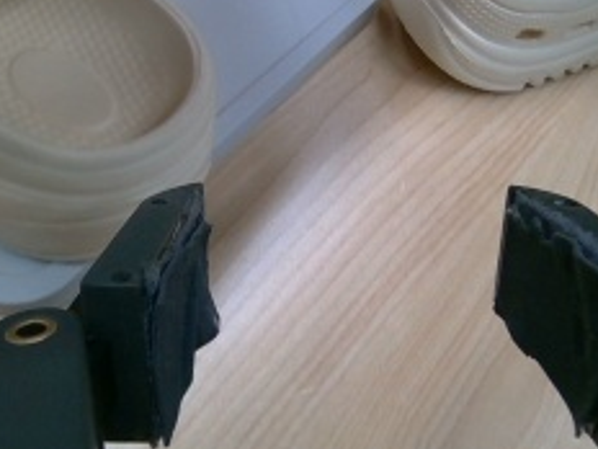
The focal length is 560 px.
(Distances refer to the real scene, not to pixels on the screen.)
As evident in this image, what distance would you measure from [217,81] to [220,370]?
11.9 centimetres

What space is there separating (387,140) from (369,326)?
89 mm

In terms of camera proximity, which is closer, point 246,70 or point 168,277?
point 168,277

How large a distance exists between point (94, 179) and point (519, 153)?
0.200 meters

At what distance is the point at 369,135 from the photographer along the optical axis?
0.251 metres

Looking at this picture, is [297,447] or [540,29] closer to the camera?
[297,447]

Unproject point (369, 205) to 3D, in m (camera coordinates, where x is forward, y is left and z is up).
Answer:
(0.232, -0.029, 0.008)

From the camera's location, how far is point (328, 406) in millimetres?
188

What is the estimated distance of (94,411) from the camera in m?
0.060

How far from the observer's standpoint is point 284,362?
192mm

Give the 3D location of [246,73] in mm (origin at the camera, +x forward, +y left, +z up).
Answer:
(240, 23, 65)

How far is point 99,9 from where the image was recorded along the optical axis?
18.6cm

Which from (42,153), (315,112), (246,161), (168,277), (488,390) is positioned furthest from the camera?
(315,112)

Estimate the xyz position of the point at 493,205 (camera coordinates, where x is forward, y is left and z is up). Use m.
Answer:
(0.248, -0.086, 0.009)

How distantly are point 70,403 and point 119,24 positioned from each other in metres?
0.156

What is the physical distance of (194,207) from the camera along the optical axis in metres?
0.097

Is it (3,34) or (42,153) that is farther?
(3,34)

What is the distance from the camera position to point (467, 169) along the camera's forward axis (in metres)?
0.255

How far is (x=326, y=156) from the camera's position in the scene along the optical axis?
240 mm

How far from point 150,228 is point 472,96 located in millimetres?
230

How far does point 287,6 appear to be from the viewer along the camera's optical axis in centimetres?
26.5

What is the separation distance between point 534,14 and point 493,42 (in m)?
0.020

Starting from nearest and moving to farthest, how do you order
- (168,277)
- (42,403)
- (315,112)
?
(42,403)
(168,277)
(315,112)
